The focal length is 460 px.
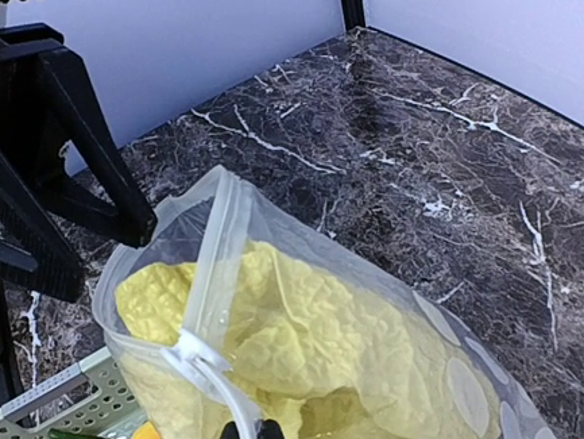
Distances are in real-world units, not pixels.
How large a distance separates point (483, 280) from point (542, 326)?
7.1 centimetres

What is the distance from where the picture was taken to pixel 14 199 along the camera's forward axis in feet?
0.371

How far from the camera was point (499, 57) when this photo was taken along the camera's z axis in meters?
0.592

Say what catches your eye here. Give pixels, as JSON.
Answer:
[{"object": "zipper", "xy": [211, 251]}]

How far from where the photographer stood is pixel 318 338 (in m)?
0.123

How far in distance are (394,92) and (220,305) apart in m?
0.566

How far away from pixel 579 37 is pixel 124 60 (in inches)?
24.73

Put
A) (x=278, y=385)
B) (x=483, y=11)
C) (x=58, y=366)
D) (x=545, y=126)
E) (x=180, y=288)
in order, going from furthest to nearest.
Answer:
1. (x=483, y=11)
2. (x=545, y=126)
3. (x=58, y=366)
4. (x=180, y=288)
5. (x=278, y=385)

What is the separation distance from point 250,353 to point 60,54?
0.127m

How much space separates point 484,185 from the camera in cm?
47.5

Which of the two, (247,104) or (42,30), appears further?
(247,104)

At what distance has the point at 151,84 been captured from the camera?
675 millimetres

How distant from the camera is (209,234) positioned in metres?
0.141

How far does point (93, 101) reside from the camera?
15.2cm

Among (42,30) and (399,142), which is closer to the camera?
(42,30)

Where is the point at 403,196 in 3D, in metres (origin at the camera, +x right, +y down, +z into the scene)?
(0.120, -0.024, 0.488)

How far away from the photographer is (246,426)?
0.278ft

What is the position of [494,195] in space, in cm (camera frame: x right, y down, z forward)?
(21.7, -2.5, 46.4)
